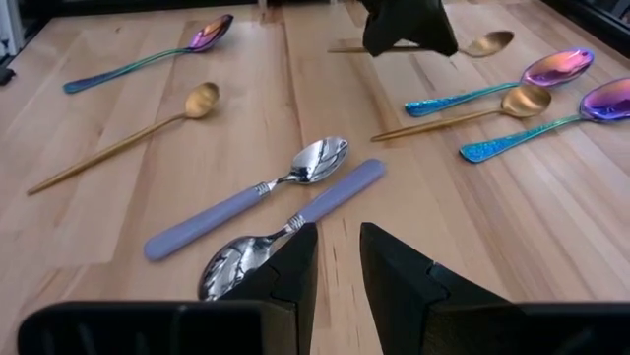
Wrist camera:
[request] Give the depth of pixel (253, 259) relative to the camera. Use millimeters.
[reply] 206 millimeters
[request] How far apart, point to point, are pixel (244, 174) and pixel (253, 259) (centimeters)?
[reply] 8.2 centimeters
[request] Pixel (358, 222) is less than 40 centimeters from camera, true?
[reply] Yep
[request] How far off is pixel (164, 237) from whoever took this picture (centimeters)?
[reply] 21.8 centimeters
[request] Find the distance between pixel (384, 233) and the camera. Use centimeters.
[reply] 9.6 centimeters
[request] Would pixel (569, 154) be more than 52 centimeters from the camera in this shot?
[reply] Nope
